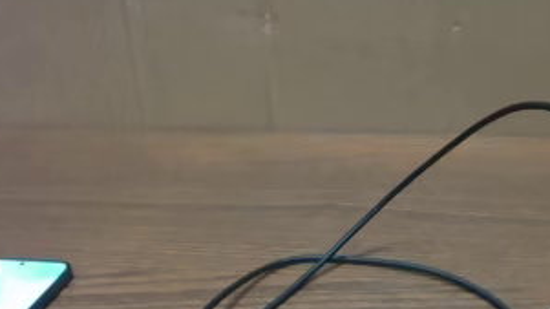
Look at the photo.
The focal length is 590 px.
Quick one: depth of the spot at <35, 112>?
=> Approx. 73.0 cm.
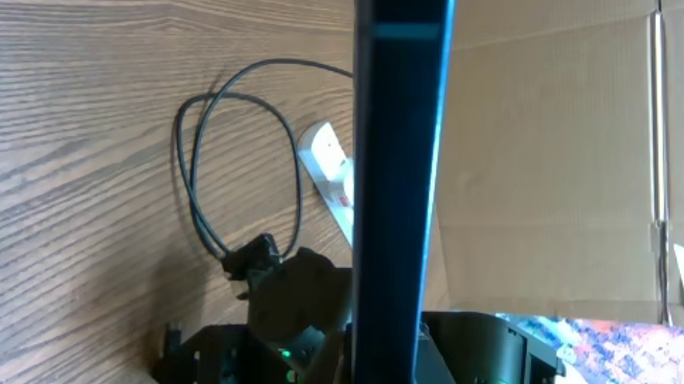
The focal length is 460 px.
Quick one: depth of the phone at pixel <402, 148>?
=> Approx. 5.3 cm.
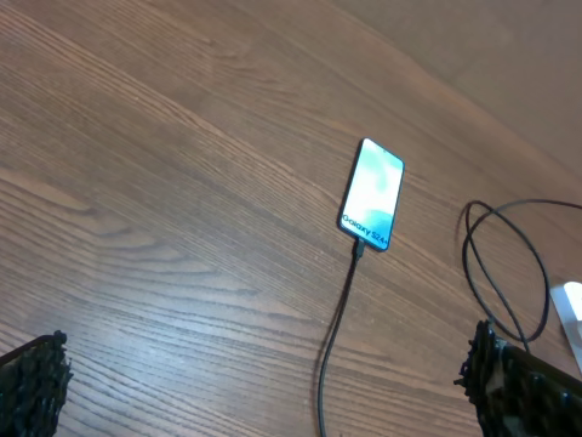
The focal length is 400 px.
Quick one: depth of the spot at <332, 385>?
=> Approx. 41.2 cm.
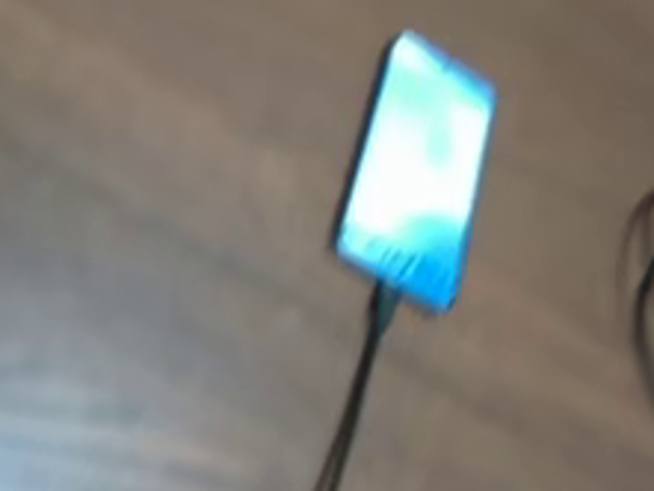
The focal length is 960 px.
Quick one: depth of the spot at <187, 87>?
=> Approx. 48.4 cm.
